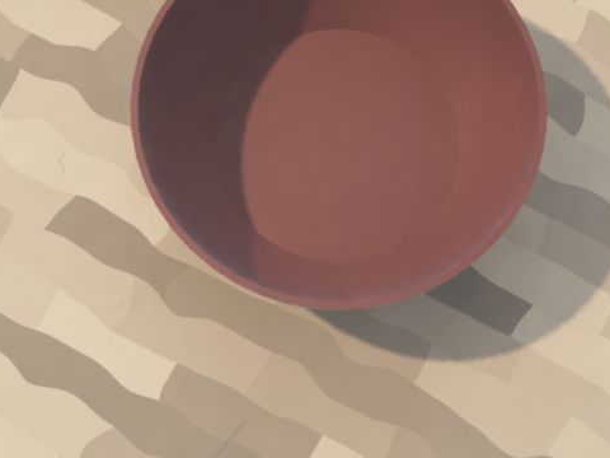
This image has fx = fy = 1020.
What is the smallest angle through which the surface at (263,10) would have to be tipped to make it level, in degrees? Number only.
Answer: 52
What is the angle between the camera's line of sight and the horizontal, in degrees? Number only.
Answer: 76
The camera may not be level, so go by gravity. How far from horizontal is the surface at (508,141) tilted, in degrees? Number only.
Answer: 61
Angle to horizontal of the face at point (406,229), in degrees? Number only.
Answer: 0
